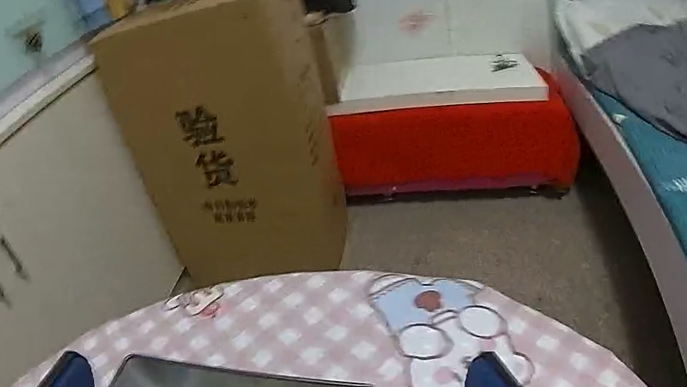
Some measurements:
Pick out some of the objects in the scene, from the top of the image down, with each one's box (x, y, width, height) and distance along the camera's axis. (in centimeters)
1. brown cardboard box: [306, 13, 48, 92], 135.6 cm
2. red storage bench: [330, 70, 250, 125], 122.4 cm

